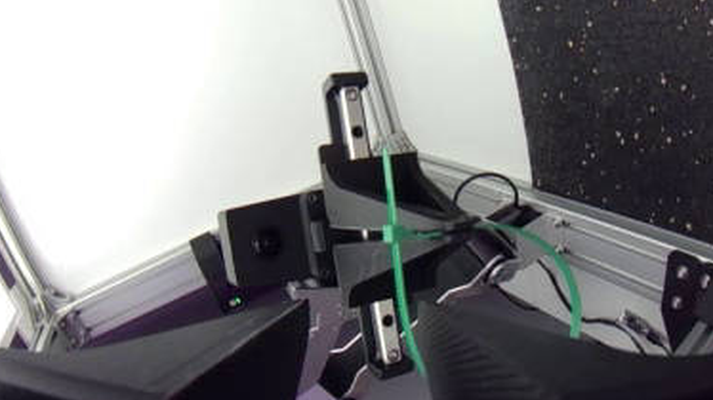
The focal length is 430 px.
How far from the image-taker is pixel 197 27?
672 mm

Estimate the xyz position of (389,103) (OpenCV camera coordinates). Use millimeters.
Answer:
(64, -186, 824)

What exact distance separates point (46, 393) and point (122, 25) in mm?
752

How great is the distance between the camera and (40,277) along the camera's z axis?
638 mm

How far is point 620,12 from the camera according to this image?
1.046 feet

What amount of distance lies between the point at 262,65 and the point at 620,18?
0.593 meters

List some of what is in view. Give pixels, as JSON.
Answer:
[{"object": "tie", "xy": [387, 227]}]

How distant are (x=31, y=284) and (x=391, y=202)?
0.756 metres

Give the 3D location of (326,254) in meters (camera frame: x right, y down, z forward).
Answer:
(-0.015, 0.028, 0.221)

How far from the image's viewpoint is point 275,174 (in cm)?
80.0

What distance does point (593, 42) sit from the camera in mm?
364

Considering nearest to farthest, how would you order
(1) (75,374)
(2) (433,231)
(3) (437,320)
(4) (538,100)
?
(1) (75,374) < (3) (437,320) < (2) (433,231) < (4) (538,100)

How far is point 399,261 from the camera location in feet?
0.529

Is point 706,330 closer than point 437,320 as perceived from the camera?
No

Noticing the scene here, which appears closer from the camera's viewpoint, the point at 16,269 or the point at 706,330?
the point at 706,330

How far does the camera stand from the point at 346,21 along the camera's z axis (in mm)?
773

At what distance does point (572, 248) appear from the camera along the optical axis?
19.21 inches
